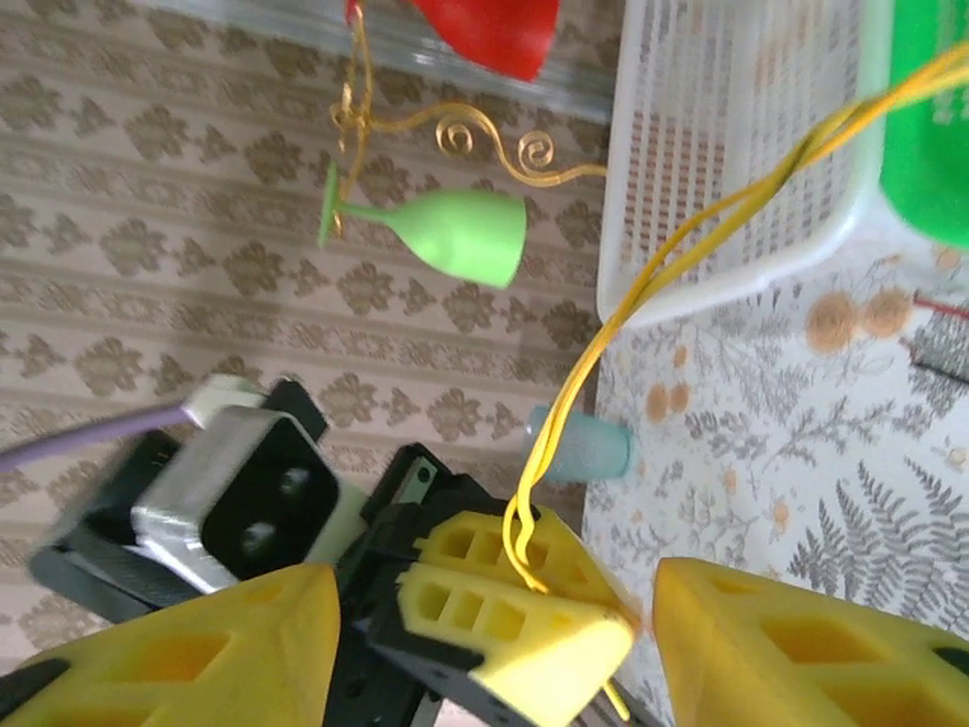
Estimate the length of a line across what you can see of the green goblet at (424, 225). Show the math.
True span: about 17.0 cm
Endpoints: (322, 205), (523, 245)
Span in pixels = sqrt((523 - 322)^2 + (245 - 205)^2) = 205 px
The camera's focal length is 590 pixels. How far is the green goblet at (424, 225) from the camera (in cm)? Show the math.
Depth = focal length * true span / span in pixels = 590 * 17.0 / 205 = 48.9 cm
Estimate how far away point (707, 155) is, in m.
0.50
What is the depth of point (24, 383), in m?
0.65
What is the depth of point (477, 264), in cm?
51.6
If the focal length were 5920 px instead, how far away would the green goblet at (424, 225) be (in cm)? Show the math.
Depth = focal length * true span / span in pixels = 5920 * 17.0 / 205 = 490.9 cm
